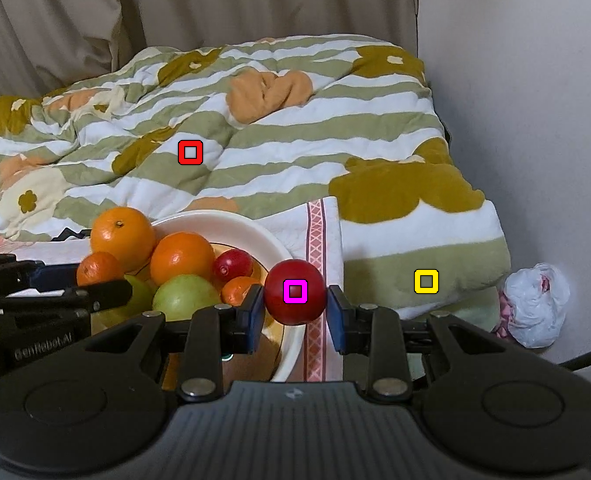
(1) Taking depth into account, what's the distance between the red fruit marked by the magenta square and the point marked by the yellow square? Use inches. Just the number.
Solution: 12.1
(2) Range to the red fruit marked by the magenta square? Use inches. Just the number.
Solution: 5.3
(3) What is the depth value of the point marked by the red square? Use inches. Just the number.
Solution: 25.2
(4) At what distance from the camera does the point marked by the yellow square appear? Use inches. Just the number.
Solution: 15.3
